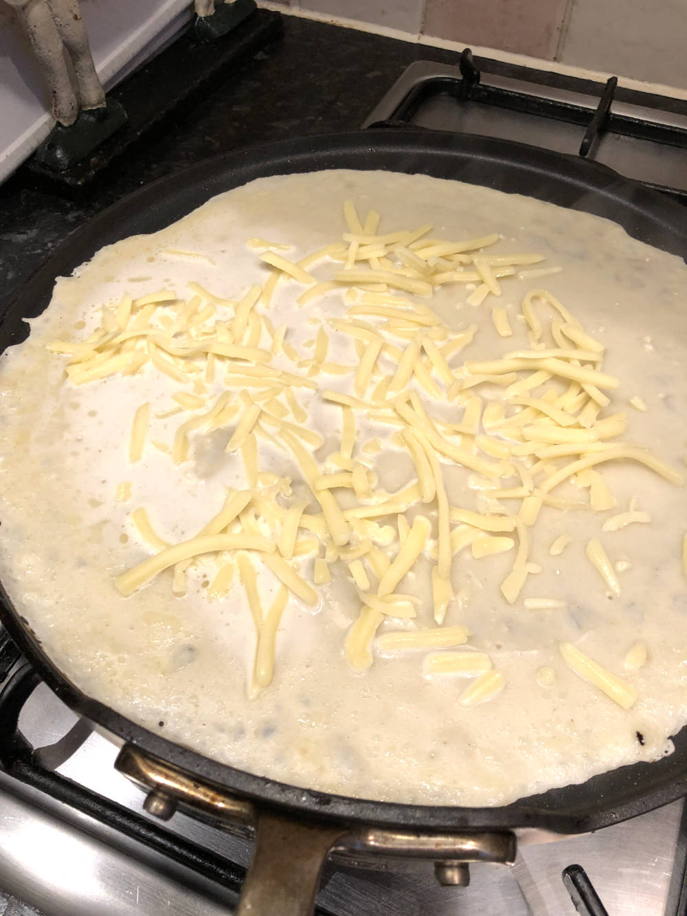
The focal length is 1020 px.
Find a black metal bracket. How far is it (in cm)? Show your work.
Pixel: (599, 116)
Edges: (582, 156), (615, 76)
Apparent size = sqrt((615 - 582)**2 + (156 - 76)**2) = 87 px
True size ~ 4.4 cm
Depth = focal length * true size / apparent size = 1020 * 4.4 / 87 = 51.6 cm
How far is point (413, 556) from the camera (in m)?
0.35
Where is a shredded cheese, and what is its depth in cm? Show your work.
Pixel: (186, 554)
Edges: (115, 580), (265, 538)
Apparent size = sqrt((265 - 115)**2 + (580 - 538)**2) = 156 px
True size ~ 5.4 cm
Depth = focal length * true size / apparent size = 1020 * 5.4 / 156 = 35.3 cm
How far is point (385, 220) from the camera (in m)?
0.46
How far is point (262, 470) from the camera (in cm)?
38.1
